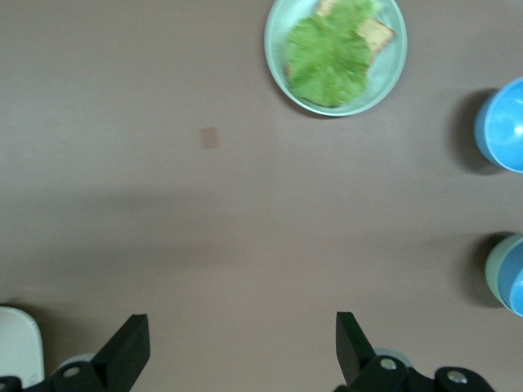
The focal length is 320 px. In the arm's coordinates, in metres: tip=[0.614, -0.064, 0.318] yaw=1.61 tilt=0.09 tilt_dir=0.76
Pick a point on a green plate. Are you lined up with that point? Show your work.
Green plate: pixel (392, 74)
Spot straight below the gripper: (244, 207)
Error right in the image ≈ 0.217 m
Error up in the image ≈ 0.192 m
Image right, in the arm's axes = (cos(yaw), sin(yaw)) = (cos(1.61), sin(1.61)) = (-0.039, 0.999)
Image up, in the arm's axes = (-sin(yaw), cos(yaw)) = (-0.999, -0.039)
Move = error right × image right + error up × image up = 0.217 × (-0.039, 0.999) + 0.192 × (-0.999, -0.039) = (-0.200, 0.209) m
Goal = tip + move = (0.614, -0.064) + (-0.200, 0.209) = (0.414, 0.145) m
Length of the move = √((-0.200)² + 0.209²) = 0.289 m
Lined up (within 0.02 m)? 0.289 ≥ 0.02, so no
